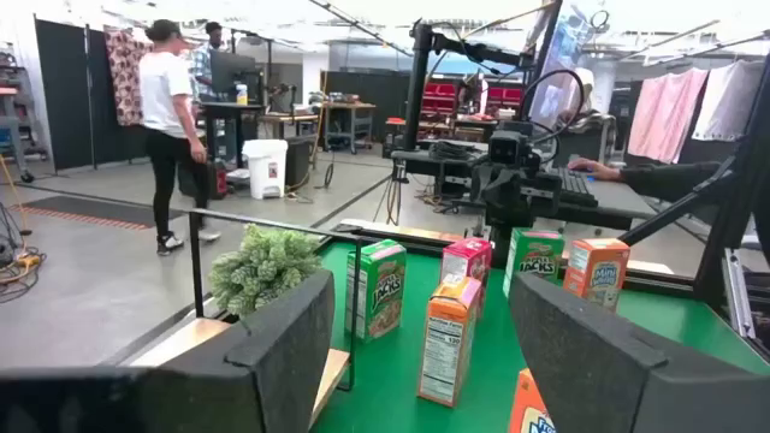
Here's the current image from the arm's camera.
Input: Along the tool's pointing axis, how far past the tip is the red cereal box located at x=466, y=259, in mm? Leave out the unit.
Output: 367
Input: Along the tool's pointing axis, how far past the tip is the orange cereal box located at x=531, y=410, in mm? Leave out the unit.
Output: 125
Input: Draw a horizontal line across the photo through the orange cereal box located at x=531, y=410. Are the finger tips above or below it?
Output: above
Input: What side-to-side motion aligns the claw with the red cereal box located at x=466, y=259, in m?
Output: right: 0.090
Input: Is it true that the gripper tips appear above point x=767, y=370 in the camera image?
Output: yes
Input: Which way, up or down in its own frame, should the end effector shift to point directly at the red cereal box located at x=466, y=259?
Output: down
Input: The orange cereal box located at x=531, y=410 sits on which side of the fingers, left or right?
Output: right
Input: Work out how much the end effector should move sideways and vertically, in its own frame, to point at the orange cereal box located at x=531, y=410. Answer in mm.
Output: right: 95 and down: 175
